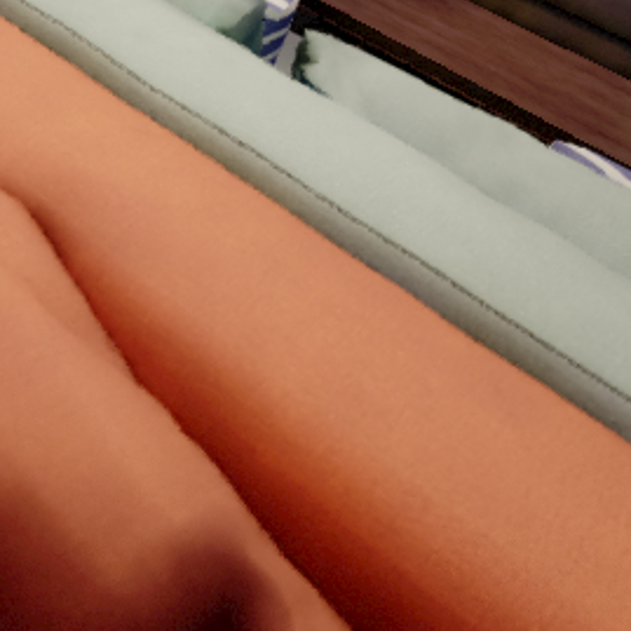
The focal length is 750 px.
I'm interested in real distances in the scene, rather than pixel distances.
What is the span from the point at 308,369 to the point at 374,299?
72 millimetres

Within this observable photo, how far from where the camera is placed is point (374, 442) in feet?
1.29

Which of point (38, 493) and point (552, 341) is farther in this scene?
point (552, 341)

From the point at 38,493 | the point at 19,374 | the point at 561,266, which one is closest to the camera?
the point at 38,493

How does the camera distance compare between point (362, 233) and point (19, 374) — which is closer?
point (19, 374)

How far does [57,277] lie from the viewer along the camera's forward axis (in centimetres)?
37

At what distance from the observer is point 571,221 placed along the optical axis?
2.30 ft

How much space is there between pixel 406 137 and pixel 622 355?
0.91 feet

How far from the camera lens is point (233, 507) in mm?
345

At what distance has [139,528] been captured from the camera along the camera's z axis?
29cm

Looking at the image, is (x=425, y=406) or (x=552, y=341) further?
(x=552, y=341)

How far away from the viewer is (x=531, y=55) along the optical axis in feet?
8.00

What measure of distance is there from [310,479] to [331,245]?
0.51ft

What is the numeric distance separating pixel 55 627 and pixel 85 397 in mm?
91

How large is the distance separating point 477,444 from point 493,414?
1.0 inches

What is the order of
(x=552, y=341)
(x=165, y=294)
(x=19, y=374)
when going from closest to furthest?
(x=19, y=374)
(x=165, y=294)
(x=552, y=341)

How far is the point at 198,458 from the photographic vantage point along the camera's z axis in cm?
35

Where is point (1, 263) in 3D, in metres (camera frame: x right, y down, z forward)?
(-0.15, -0.02, 0.34)

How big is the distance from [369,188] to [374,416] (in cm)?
20

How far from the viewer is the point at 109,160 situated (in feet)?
1.47

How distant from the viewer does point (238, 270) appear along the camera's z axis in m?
0.42

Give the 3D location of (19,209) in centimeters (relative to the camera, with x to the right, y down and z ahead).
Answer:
(-16, -6, 39)

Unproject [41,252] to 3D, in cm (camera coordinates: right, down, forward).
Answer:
(-15, -3, 38)
